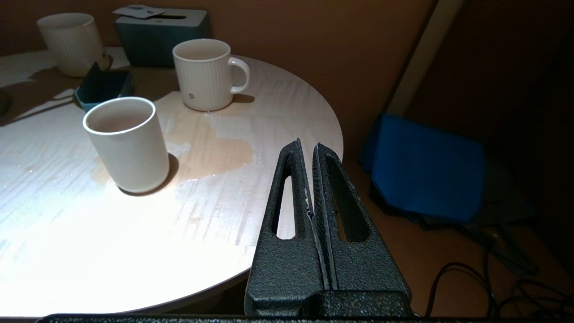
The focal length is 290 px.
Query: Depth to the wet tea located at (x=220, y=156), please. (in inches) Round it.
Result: ~17 in
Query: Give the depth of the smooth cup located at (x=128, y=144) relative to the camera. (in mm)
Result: ~304 mm
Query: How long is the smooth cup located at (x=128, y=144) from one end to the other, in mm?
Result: ~116 mm
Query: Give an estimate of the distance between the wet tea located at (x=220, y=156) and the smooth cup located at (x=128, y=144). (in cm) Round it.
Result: ~14 cm
